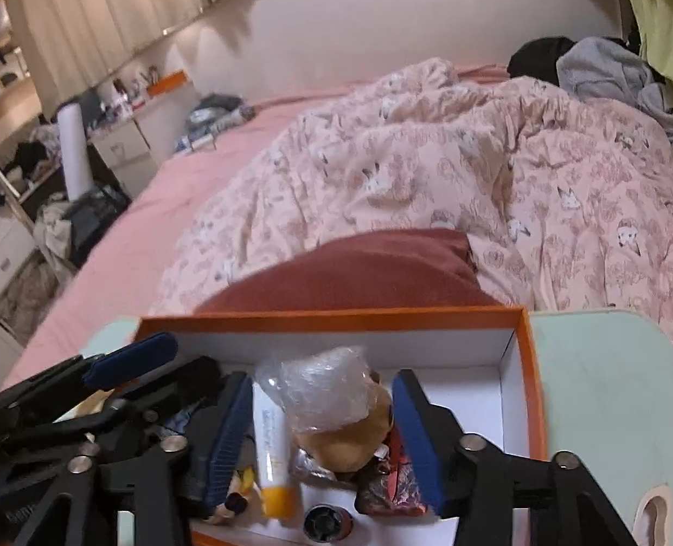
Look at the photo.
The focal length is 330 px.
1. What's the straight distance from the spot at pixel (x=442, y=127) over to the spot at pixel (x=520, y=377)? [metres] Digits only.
0.411
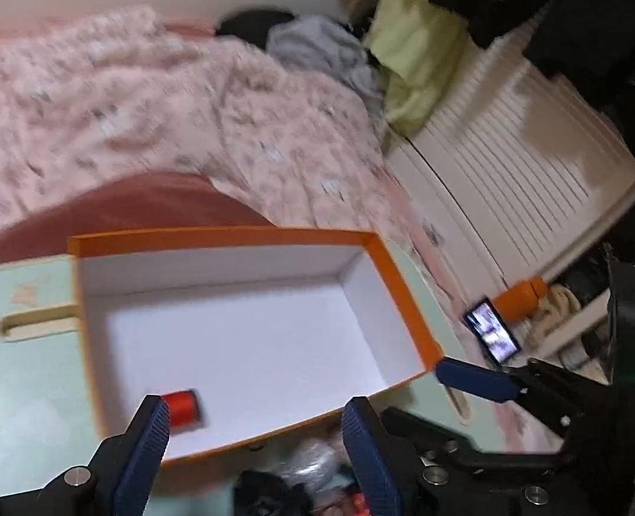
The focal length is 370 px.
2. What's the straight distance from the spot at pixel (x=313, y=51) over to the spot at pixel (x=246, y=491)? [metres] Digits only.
1.192
